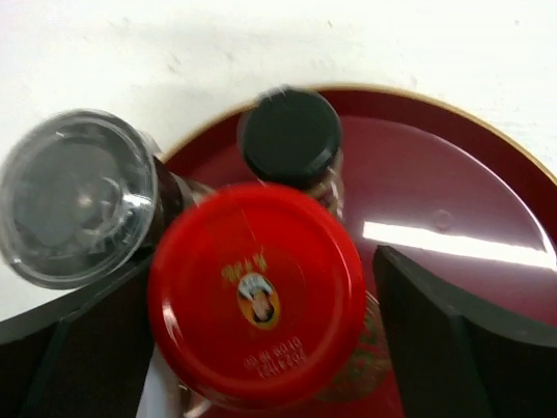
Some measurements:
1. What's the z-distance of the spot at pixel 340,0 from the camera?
Approx. 28.4cm.
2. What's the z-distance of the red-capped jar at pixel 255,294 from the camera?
Approx. 11.8cm.
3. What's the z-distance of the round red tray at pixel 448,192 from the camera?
Approx. 24.7cm.
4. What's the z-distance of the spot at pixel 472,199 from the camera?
Approx. 24.4cm.
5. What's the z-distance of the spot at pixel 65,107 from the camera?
Approx. 30.3cm.
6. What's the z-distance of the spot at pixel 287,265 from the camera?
Approx. 11.7cm.
